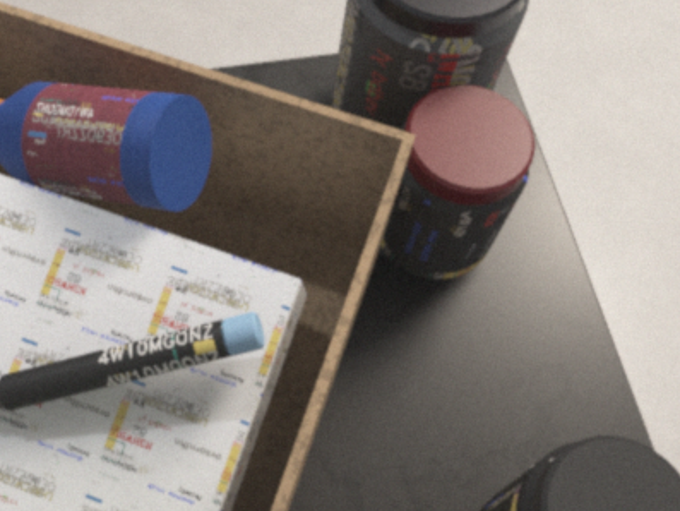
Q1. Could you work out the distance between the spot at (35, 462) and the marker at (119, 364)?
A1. Just about 60 millimeters.

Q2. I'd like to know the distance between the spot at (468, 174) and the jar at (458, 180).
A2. About 6 millimeters.

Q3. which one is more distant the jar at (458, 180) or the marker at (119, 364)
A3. My answer is the jar.

